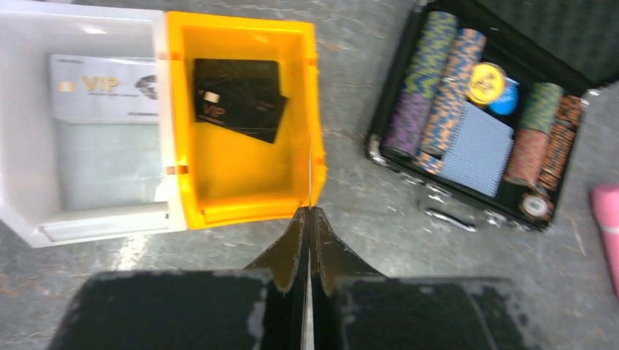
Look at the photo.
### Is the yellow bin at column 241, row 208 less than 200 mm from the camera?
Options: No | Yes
No

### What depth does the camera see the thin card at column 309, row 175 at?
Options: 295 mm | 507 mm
295 mm

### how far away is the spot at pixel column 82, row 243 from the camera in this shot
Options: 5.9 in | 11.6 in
11.6 in

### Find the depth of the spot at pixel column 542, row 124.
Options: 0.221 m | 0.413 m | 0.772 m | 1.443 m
0.413 m

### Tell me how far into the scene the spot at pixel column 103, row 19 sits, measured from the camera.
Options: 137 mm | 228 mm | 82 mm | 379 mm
228 mm

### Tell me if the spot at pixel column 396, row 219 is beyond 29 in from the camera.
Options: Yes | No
No

